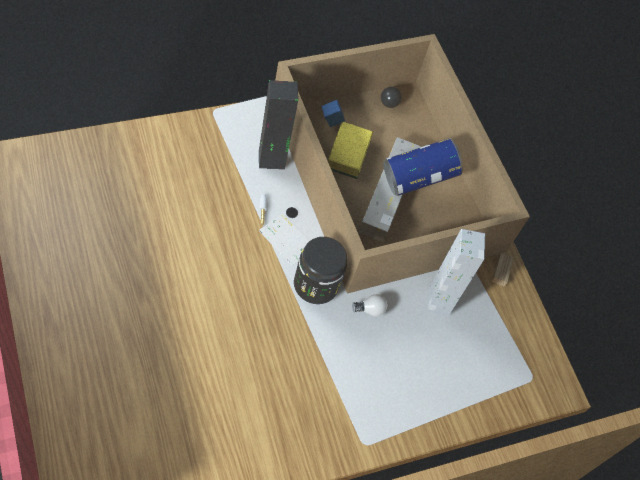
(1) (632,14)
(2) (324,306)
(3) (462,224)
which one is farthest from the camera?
(1) (632,14)

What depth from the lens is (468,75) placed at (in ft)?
9.419

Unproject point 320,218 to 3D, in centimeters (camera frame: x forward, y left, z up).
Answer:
(154.3, -0.1, 3.6)

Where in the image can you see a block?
[502,269]

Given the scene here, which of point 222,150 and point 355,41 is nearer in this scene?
point 222,150

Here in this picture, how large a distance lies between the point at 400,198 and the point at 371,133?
0.146 m

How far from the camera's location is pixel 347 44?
9.389ft

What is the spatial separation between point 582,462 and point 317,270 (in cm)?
50.7

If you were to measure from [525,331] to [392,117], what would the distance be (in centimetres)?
46.8

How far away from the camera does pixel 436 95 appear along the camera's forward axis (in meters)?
1.674

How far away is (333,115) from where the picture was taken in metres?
1.615

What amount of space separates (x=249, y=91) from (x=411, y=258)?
138.2 cm

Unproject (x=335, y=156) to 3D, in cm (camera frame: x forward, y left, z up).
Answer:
(159.2, -2.7, 14.6)

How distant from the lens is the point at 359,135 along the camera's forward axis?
1.622m

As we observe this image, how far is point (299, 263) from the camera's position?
1.422m

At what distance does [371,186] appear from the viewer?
5.277 ft

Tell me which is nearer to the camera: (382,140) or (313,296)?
(313,296)

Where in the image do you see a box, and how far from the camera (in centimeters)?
(384,200), 155.2 centimeters

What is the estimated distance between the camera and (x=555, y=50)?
2981mm
